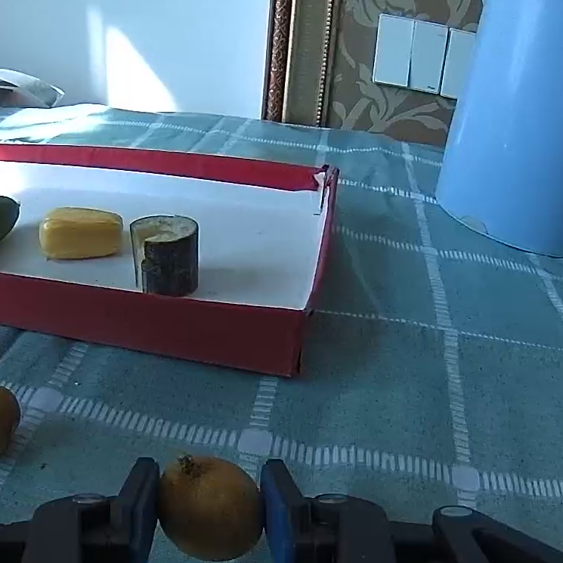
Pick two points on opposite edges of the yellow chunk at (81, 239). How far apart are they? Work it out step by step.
Physical size ~ 3.0 cm
Edges: (81, 208), (81, 259)
Size in pixels = 259 - 208 = 51 px
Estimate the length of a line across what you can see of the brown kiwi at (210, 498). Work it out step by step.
Physical size ~ 2.5 cm
Edges: (205, 560), (215, 457)
Size in pixels = sqrt((215 - 205)**2 + (560 - 457)**2) = 103 px
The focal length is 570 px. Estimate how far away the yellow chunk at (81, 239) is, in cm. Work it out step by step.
Depth = focal length * physical size / size in pixels = 570 * 3.0 / 51 = 33.5 cm
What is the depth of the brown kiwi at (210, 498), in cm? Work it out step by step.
Depth = focal length * physical size / size in pixels = 570 * 2.5 / 103 = 13.8 cm
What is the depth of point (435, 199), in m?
0.453
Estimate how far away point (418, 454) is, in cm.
21.7
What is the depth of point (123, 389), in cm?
24.4
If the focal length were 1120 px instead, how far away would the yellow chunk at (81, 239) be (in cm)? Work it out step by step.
Depth = focal length * physical size / size in pixels = 1120 * 3.0 / 51 = 65.9 cm
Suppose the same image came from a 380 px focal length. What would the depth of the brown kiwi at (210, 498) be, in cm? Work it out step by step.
Depth = focal length * physical size / size in pixels = 380 * 2.5 / 103 = 9.2 cm
